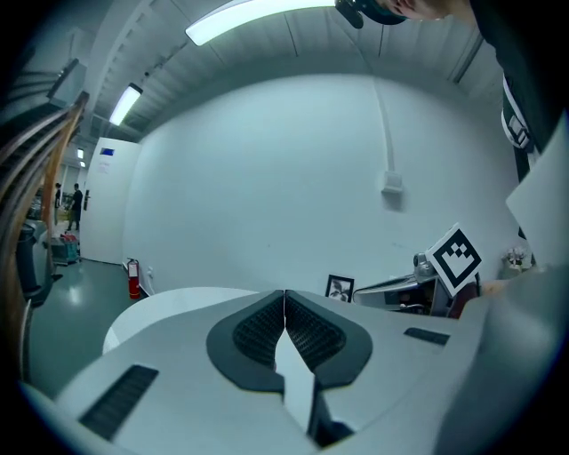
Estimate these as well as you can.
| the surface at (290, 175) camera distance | 65.7 cm. |
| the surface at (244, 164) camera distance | 73.7 cm. |
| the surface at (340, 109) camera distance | 60.3 cm. |
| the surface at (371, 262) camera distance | 52.9 cm. |
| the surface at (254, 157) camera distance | 72.3 cm. |
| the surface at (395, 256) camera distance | 50.1 cm. |
